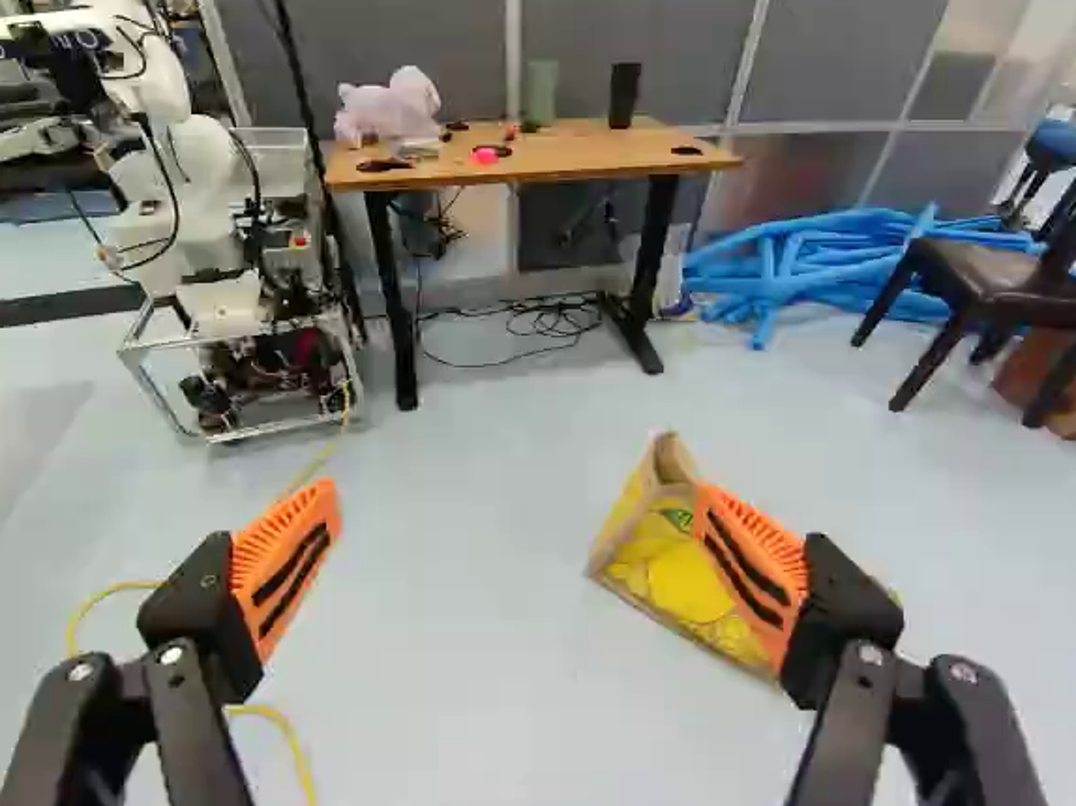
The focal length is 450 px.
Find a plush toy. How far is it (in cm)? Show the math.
Location: (400, 109)
Opposite edges: (338, 112), (440, 99)
Span in the image = √((440 - 338)² + (112 - 99)²) = 103 px
Physical span ≈ 28.0 cm
Depth = focal length · physical span / span in the image = 450 · 28.0 / 103 = 122.3 cm
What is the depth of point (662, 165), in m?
1.129
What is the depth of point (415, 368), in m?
1.542
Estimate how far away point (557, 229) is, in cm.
182.0
